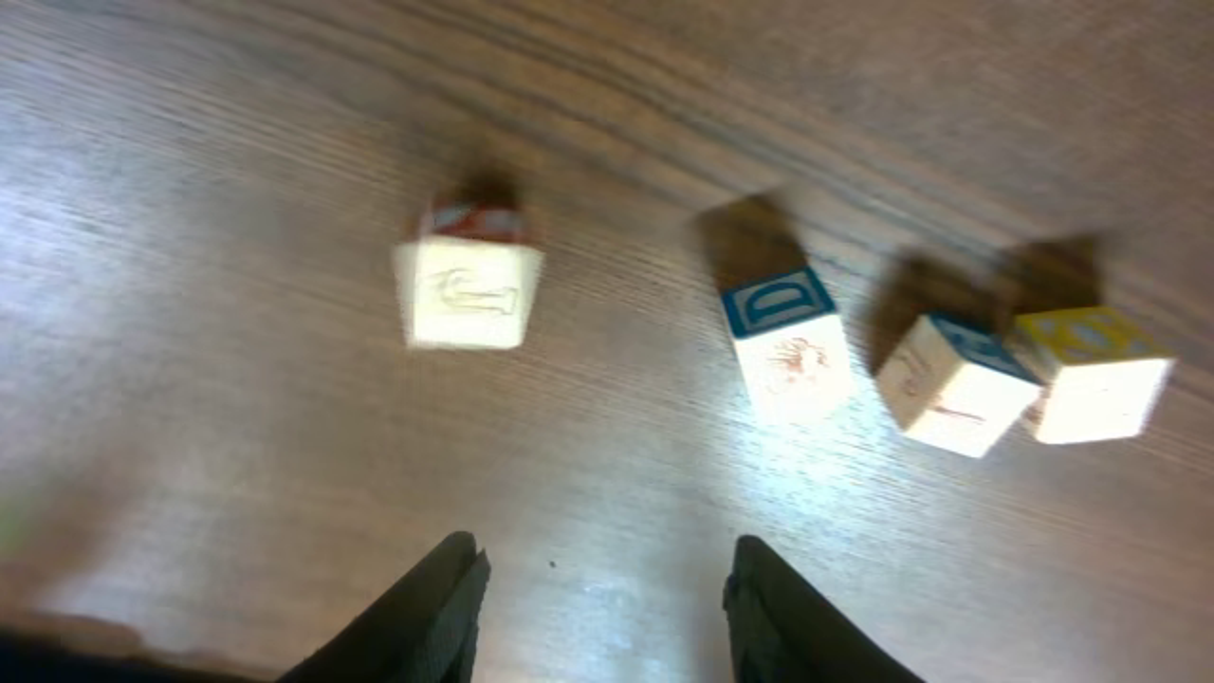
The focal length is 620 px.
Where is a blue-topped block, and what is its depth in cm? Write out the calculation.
Location: (786, 300)
Opposite edges: (727, 316), (823, 289)
Size in pixels = sqrt((823 - 727)^2 + (316 - 289)^2) = 100 px
True size ≈ 2.9 cm
Depth = focal length * true size / size in pixels = 620 * 2.9 / 100 = 18.0 cm
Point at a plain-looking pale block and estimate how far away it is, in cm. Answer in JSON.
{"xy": [958, 389], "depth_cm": 18.1}
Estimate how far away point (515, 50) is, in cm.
15.9
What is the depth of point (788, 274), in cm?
19.1
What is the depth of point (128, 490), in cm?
24.5
